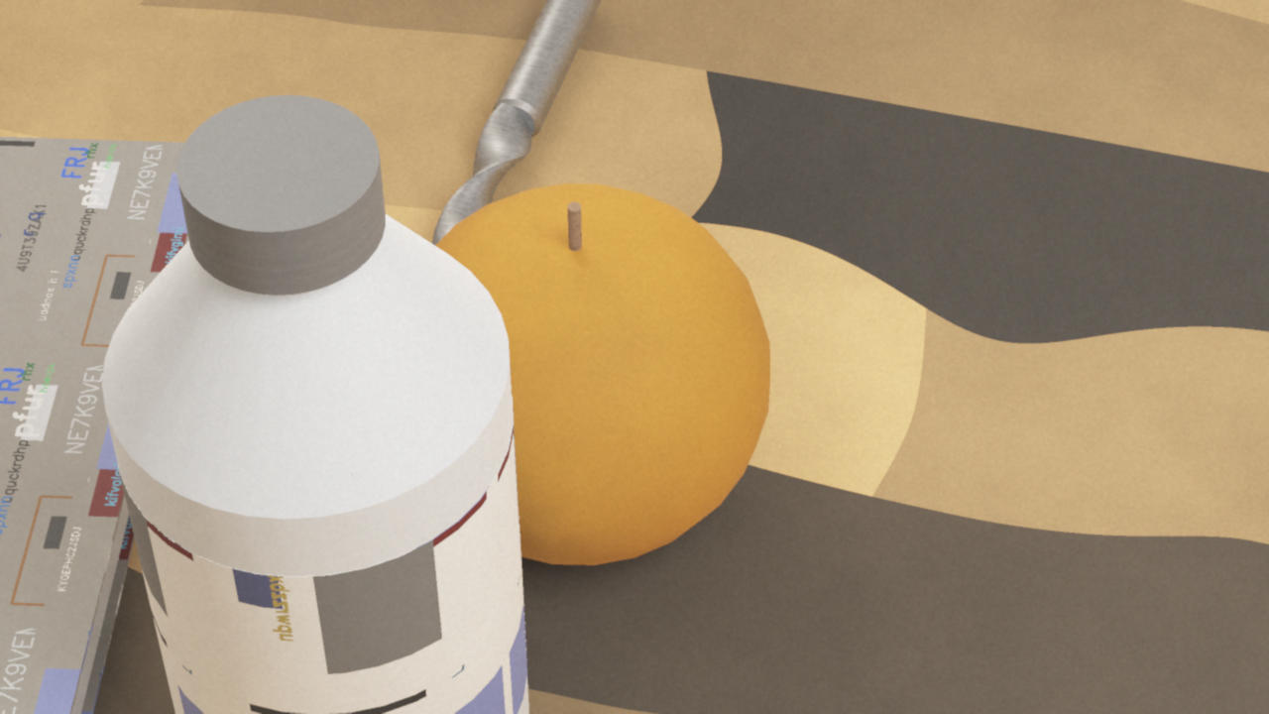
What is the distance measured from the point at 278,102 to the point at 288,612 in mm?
81

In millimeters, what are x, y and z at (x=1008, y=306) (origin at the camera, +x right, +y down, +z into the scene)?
(82, -11, 552)

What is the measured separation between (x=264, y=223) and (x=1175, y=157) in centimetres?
28.5

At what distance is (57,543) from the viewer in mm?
489

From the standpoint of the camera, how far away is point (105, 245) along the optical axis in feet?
1.79

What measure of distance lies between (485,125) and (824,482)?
0.12 m

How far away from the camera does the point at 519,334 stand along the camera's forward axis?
45.8 cm

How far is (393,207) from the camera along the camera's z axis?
0.57 metres

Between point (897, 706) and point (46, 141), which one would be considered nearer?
point (897, 706)

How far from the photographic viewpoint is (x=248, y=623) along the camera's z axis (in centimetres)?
40.5

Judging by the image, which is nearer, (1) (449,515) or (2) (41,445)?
(1) (449,515)

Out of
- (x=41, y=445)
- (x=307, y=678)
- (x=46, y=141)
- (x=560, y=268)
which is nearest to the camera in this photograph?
(x=307, y=678)

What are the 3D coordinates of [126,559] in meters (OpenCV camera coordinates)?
(-0.102, 0.041, 0.503)

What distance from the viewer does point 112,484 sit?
1.637 feet

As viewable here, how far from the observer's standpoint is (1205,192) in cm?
57.7

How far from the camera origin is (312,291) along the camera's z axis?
0.38 metres

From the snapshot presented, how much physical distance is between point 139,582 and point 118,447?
110 mm
